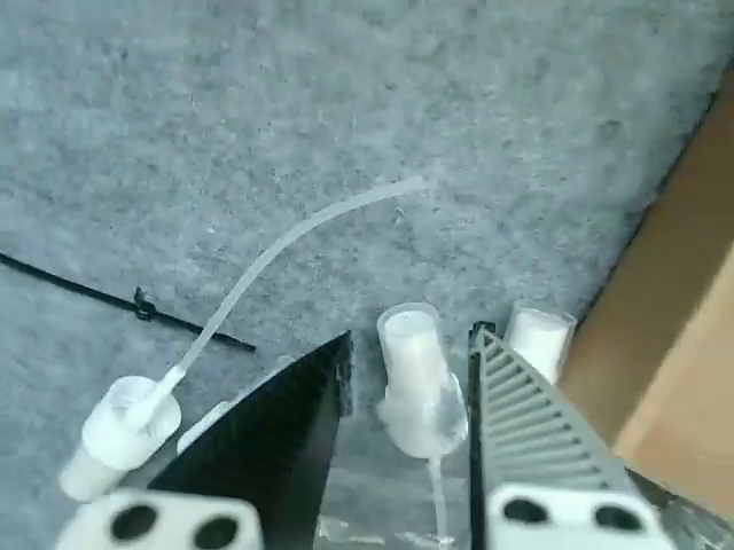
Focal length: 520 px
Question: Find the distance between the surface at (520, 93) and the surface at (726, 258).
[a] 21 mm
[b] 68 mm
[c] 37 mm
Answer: b

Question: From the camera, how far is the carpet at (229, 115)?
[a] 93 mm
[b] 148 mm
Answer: b

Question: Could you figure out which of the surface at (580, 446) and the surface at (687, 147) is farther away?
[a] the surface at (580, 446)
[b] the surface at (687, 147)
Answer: b

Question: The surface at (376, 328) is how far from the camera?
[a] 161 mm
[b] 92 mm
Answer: a

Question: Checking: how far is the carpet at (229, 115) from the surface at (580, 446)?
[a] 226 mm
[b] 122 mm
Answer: b

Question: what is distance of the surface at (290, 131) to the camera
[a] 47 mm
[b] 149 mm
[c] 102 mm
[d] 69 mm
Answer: b

